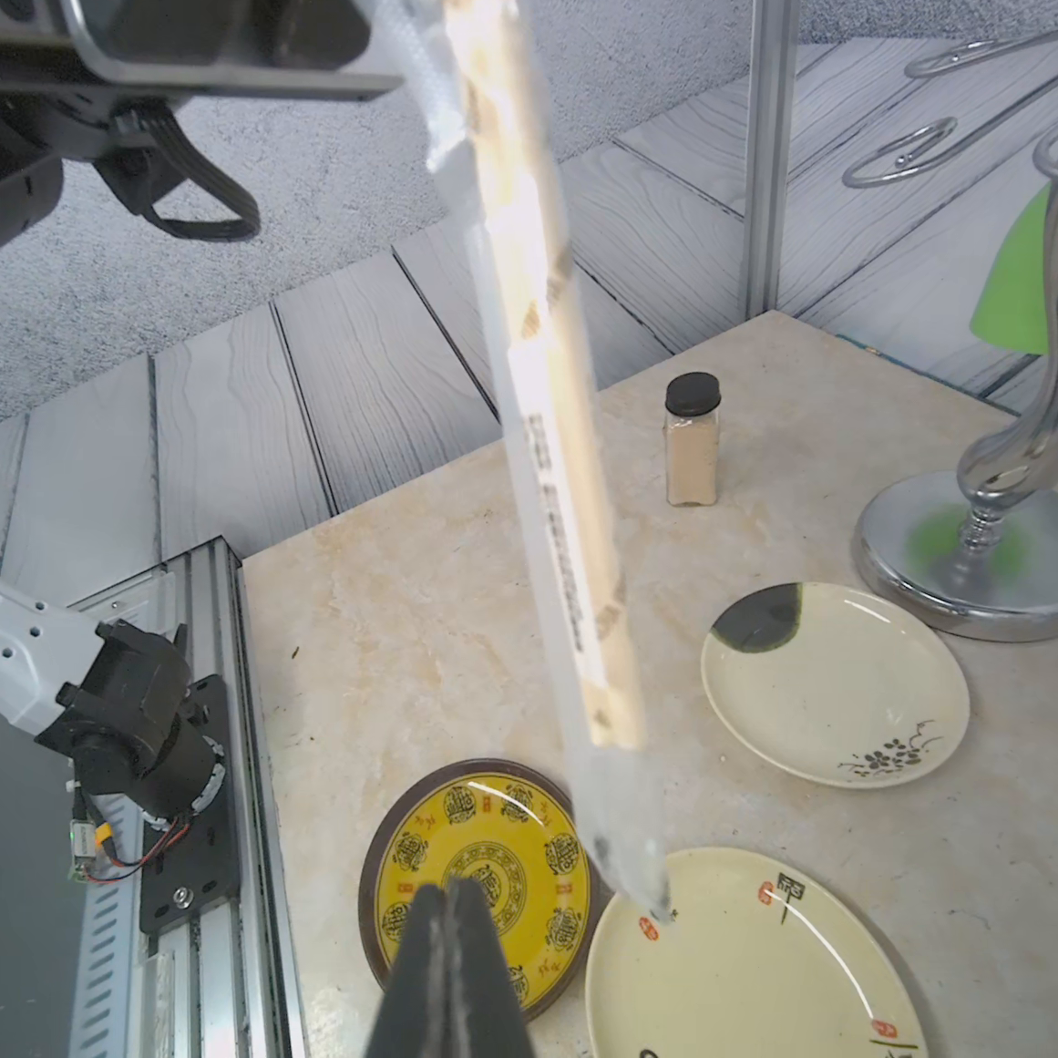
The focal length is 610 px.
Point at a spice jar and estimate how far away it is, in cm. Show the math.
Pixel: (691, 399)
Opposite edges: (690, 505), (694, 372)
Span in the image = √((694 − 690)² + (505 − 372)²) = 133 px
Actual span ≈ 11.1 cm
Depth = focal length × actual span ÷ span in the image = 610 × 11.1 ÷ 133 = 50.9 cm
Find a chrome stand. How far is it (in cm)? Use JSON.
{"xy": [976, 547], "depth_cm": 42.7}
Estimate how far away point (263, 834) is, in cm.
44.7
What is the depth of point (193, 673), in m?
0.57
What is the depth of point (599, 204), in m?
0.65
